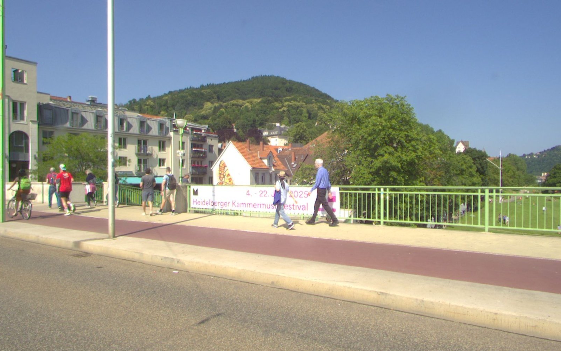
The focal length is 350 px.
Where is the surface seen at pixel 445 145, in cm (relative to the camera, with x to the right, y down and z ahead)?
(2736, -481, 5778)

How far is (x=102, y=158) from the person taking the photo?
41.8 metres

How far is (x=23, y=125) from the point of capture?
39345 millimetres

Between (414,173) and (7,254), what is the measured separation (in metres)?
28.8

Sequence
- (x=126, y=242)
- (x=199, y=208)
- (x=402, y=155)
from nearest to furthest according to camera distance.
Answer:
(x=126, y=242), (x=199, y=208), (x=402, y=155)

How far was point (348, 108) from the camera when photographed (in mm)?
34919

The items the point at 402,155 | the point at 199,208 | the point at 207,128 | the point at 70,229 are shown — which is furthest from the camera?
the point at 207,128

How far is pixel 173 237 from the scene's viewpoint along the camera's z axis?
7931 millimetres

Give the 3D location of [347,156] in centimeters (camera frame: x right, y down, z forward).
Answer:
(663, -175, 3409)

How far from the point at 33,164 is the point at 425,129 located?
43361 millimetres

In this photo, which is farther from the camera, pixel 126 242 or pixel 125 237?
pixel 125 237

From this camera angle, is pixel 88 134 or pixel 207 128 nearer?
pixel 88 134

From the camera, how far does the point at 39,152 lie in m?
40.9

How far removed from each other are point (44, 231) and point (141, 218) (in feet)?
9.51

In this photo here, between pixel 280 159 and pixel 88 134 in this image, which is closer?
pixel 88 134

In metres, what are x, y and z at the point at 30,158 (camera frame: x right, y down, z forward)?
(-29.33, -1.85, 40.05)

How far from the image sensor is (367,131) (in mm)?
28671

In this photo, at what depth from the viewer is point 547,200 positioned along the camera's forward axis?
7.61m

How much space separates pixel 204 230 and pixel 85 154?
115 ft

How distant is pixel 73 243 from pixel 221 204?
17.5 ft

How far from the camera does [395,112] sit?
1199 inches

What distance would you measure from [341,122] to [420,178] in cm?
988

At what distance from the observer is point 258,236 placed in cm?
793
